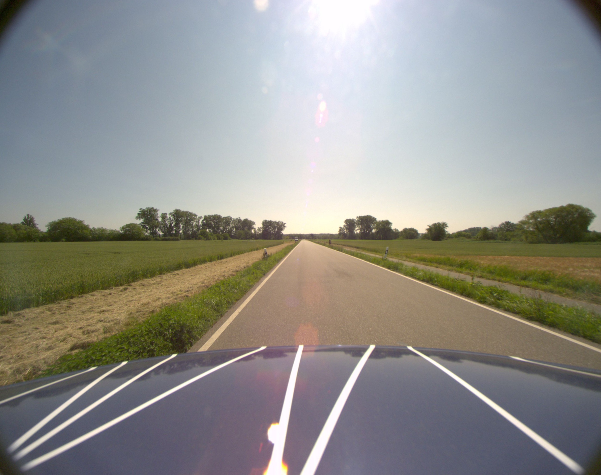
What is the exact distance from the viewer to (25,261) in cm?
1655

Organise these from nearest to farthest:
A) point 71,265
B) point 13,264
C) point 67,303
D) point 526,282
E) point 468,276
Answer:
1. point 67,303
2. point 526,282
3. point 468,276
4. point 71,265
5. point 13,264

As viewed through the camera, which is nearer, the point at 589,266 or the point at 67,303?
the point at 67,303

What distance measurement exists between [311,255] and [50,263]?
19.9m

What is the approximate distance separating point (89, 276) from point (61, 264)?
974cm

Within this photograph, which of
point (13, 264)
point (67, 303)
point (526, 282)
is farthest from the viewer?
point (13, 264)

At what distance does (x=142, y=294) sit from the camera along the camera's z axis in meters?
8.47

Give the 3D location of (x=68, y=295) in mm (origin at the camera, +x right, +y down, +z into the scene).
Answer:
(-8169, 1934, 7378)

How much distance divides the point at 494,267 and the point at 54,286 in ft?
64.2

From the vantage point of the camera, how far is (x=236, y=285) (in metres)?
6.59

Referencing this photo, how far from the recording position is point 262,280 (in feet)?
28.1

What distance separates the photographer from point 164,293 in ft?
26.5

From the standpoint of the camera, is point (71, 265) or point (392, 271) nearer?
point (392, 271)

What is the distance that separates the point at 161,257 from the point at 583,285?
2475 cm

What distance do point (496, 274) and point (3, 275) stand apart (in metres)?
24.5

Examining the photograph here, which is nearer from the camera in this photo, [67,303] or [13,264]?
[67,303]

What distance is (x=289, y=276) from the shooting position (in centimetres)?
915

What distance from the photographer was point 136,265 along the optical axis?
532 inches

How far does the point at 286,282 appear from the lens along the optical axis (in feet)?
26.3

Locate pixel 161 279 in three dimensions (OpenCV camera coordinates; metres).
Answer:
(-7.54, 2.13, 11.36)

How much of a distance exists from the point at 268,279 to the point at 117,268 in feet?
32.6

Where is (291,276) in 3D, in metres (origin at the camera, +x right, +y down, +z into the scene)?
(-0.46, 1.57, 9.17)

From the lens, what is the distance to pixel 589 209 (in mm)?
76075
